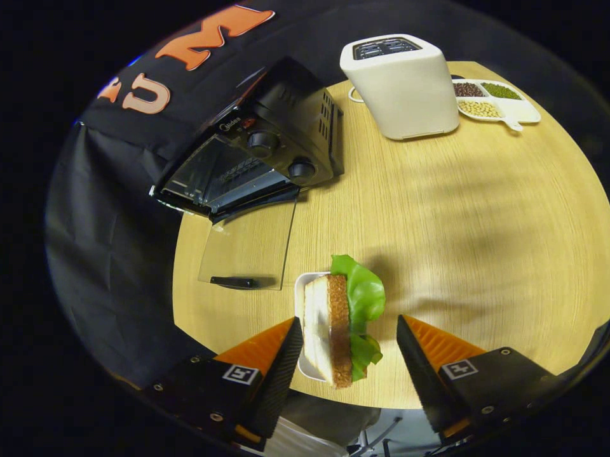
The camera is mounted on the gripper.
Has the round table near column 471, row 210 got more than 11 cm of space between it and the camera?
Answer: yep
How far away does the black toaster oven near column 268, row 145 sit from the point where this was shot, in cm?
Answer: 20.3 cm.
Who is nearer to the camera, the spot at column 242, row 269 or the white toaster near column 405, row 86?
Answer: The white toaster near column 405, row 86.
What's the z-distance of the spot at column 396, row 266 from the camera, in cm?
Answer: Roughly 21.4 cm from the viewpoint.
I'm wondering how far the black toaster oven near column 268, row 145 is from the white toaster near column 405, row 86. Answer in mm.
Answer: Around 168 mm, point to point.
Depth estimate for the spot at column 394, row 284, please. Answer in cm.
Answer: Depth: 20.9 cm.
